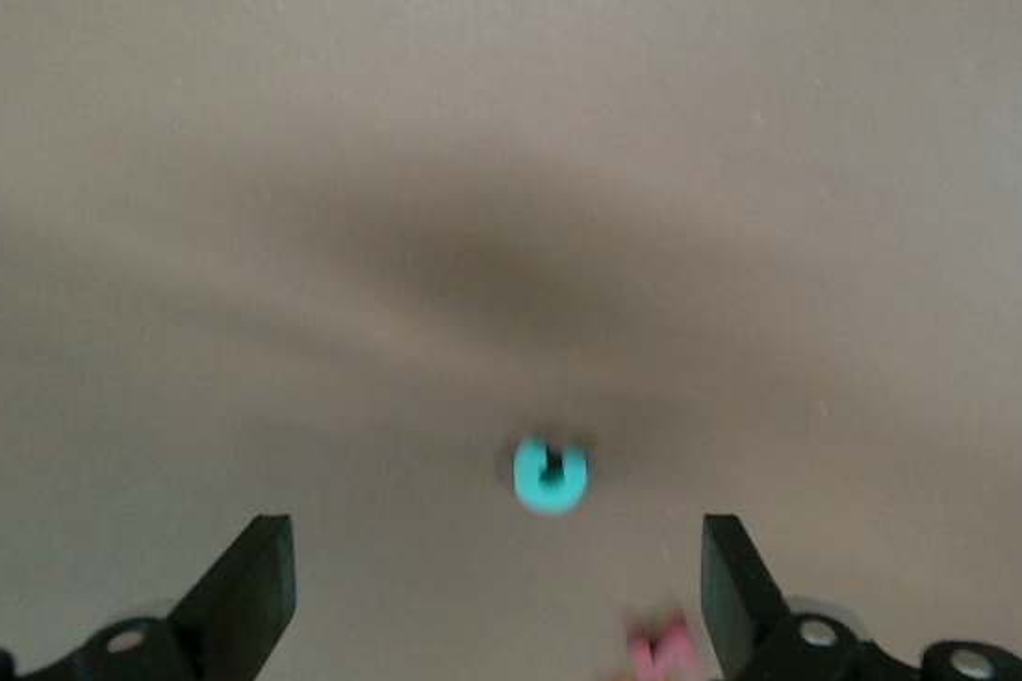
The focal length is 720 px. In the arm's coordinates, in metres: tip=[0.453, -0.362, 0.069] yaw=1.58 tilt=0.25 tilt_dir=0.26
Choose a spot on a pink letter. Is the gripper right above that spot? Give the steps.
Pink letter: pixel (659, 652)
Spot straight below the gripper: (496, 372)
Error right in the picture ≈ 0.058 m
Error up in the picture ≈ -0.122 m
Picture right, in the arm's axes = (cos(yaw), sin(yaw)) = (cos(1.58), sin(1.58)) = (-0.009, 1.000)
Picture up, in the arm's axes = (-sin(yaw), cos(yaw)) = (-1.000, -0.009)
Move = error right × picture right + error up × picture up = 0.058 × (-0.009, 1.000) + (-0.122) × (-1.000, -0.009) = (0.121, 0.059) m
New position = tip + move = (0.453, -0.362) + (0.121, 0.059) = (0.574, -0.303) m
Distance to move = √(0.121² + 0.059²) = 0.135 m
Lined up (within 0.02 m)? 0.135 ≥ 0.02, so no
